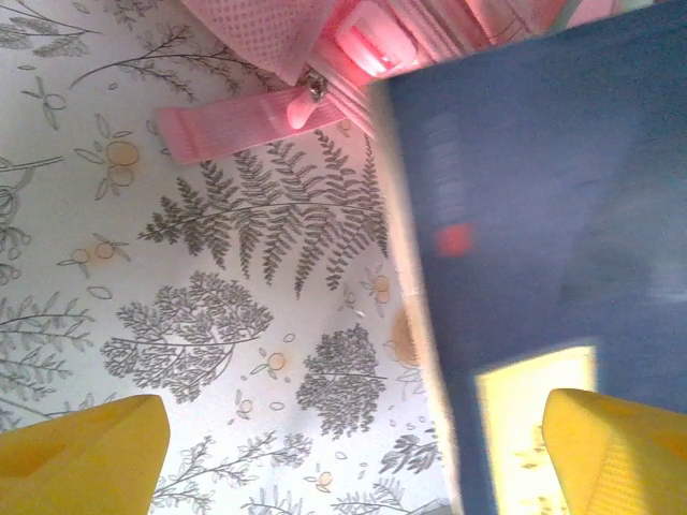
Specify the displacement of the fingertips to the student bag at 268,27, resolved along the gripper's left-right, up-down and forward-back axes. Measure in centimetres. left 3.5 centimetres; up 8.3 centimetres; forward 12.6 centimetres
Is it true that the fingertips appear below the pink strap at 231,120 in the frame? yes
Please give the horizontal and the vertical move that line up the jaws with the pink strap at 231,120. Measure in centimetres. left 6.1 centimetres; up 4.2 centimetres
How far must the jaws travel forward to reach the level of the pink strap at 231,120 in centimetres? 15.2 centimetres
